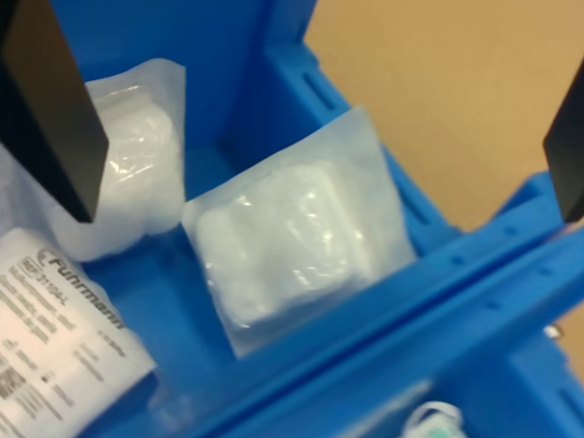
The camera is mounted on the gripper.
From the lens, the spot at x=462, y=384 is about 24 centimeters away.
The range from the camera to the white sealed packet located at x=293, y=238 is 23 centimeters.
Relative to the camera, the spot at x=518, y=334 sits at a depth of 21 centimeters.
